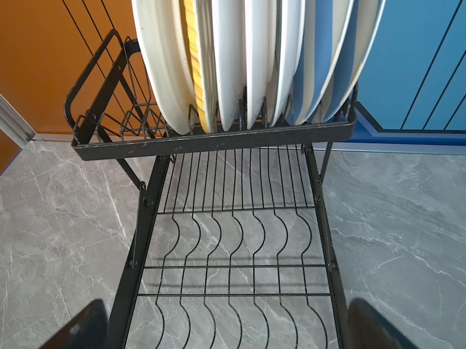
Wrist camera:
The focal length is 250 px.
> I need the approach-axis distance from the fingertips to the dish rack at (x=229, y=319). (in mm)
Estimated 172 mm.
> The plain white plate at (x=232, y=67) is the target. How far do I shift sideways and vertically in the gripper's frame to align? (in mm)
The gripper should go 1 mm to the right and 66 mm up.
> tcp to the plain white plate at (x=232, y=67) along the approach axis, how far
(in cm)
14.1 cm along the approach axis.
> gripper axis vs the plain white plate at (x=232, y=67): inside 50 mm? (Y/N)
N
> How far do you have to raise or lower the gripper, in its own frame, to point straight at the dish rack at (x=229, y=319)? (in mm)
The up/down move of the end effector in its own frame that lines it up with the dish rack at (x=229, y=319) is 252 mm down.
